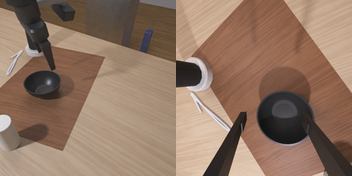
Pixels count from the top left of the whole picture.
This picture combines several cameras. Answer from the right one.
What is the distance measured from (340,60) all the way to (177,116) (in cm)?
46.9

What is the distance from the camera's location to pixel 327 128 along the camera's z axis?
0.197 m

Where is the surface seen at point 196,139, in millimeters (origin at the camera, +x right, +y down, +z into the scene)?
(-210, 161, 293)

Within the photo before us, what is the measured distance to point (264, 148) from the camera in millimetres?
237

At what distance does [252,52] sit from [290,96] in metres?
0.132

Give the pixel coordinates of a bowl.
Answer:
(283, 117)

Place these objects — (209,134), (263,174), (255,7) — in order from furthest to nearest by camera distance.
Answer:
(209,134) → (263,174) → (255,7)

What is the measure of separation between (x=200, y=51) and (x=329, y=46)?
0.312m

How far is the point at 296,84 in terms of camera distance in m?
0.204

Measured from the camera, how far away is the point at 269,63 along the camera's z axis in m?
0.215

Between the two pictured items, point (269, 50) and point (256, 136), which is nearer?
point (269, 50)

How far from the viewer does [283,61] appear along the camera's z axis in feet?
0.679

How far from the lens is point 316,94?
0.196 m

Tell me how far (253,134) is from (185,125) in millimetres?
231

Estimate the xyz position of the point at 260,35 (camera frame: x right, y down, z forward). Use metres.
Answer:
(-0.009, -0.120, 0.214)

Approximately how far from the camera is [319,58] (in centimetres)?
18.9

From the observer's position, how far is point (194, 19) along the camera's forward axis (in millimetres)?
255

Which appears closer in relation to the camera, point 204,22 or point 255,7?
point 255,7
